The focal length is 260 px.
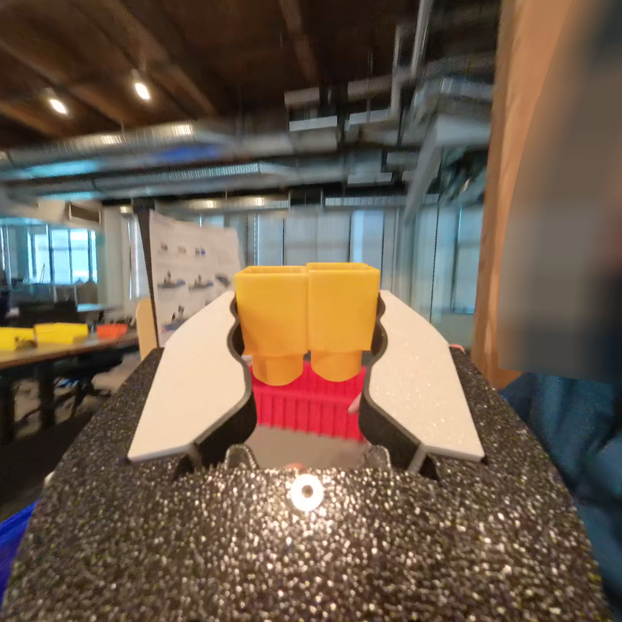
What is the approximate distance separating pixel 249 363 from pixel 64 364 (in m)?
2.153

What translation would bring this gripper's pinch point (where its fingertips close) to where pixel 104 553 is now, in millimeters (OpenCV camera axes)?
(-32, 48, -102)

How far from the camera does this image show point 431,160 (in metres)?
2.607

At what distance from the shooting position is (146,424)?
2.55 inches

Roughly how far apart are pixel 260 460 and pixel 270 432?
0.106 meters

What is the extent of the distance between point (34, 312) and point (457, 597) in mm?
3186

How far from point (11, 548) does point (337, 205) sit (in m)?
5.276

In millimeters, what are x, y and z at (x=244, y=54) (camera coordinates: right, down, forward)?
(-682, -2618, 2661)

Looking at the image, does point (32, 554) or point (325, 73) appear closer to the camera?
point (32, 554)

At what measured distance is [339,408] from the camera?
2.080 feet

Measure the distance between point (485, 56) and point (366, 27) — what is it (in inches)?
42.22

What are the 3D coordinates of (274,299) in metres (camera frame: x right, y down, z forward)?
(-0.016, -0.005, 0.115)

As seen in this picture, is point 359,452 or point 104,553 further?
point 359,452

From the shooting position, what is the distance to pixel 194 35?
2.448 metres

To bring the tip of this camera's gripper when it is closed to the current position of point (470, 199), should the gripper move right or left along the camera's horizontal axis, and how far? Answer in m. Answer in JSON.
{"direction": "right", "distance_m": 2.548}

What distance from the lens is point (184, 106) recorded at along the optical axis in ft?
11.310

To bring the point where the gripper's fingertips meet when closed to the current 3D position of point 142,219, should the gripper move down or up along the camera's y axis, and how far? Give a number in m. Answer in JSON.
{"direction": "up", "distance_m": 0.230}

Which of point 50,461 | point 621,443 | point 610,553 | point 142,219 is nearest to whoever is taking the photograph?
point 610,553

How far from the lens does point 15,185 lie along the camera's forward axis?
4.898m

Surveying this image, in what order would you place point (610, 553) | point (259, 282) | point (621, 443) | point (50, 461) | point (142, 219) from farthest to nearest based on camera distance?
point (142, 219) > point (50, 461) > point (621, 443) > point (610, 553) > point (259, 282)

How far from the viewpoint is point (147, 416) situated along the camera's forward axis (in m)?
0.066

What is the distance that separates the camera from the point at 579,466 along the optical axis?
0.345 metres

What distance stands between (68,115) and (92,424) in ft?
18.151

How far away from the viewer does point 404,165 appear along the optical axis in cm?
353.2

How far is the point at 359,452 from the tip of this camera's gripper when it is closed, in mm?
554

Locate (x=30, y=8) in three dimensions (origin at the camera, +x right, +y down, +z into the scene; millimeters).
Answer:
(-2412, -2608, 2248)

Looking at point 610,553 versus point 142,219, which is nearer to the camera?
point 610,553
